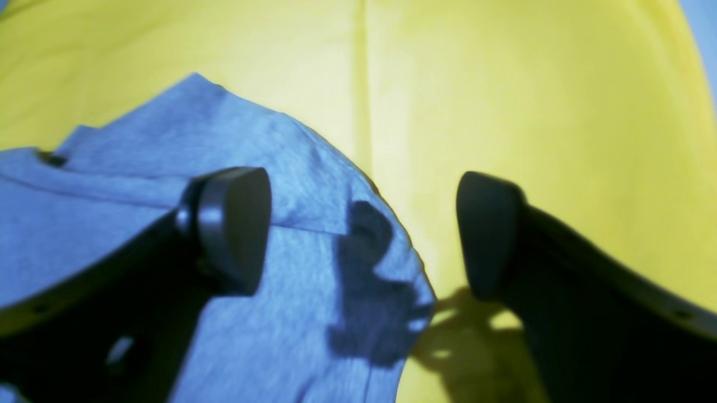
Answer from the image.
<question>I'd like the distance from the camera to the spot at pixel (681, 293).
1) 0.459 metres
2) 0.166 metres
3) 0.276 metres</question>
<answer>2</answer>
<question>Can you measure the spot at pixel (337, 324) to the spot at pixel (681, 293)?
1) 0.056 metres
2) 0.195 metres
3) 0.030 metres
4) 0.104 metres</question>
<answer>2</answer>
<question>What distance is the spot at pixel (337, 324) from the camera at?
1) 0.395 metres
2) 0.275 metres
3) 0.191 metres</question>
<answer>3</answer>
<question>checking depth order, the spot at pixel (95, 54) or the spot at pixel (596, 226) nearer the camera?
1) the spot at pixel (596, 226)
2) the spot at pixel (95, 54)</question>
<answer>1</answer>
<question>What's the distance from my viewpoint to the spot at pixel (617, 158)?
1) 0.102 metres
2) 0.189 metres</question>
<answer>2</answer>
